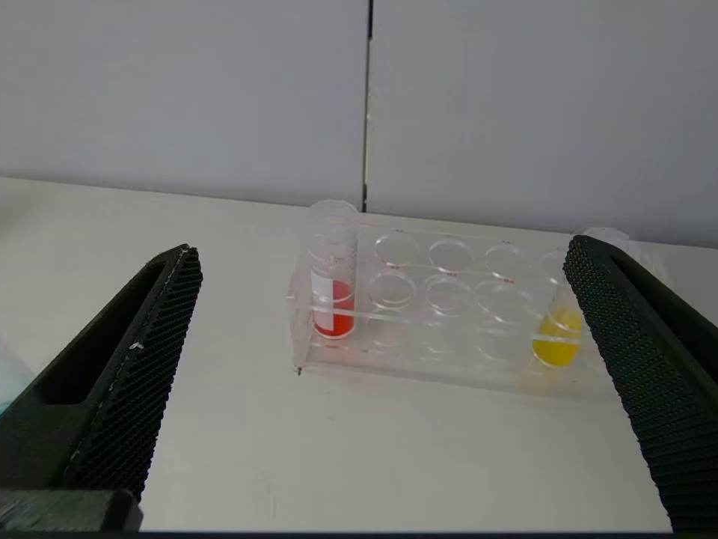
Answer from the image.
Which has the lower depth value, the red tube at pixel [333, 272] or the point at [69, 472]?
The point at [69, 472]
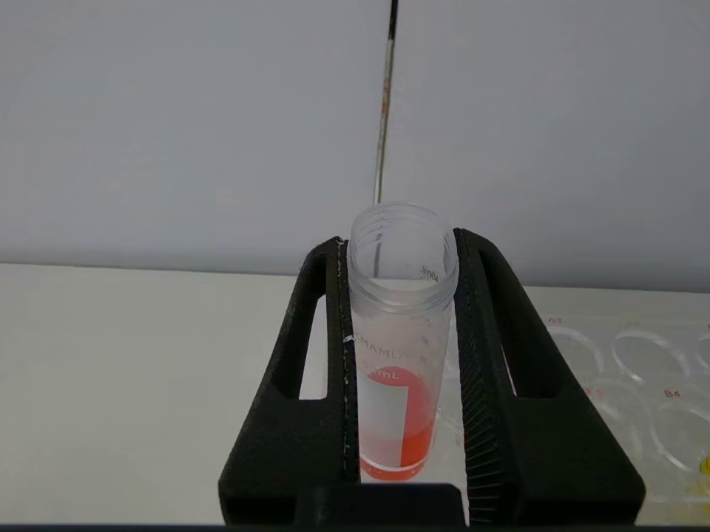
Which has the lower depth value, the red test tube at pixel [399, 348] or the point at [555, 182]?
The red test tube at pixel [399, 348]
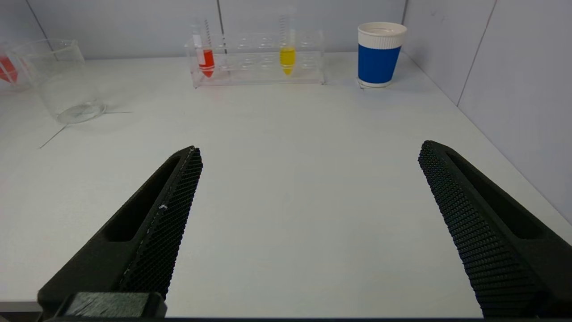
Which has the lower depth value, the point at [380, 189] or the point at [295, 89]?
The point at [380, 189]
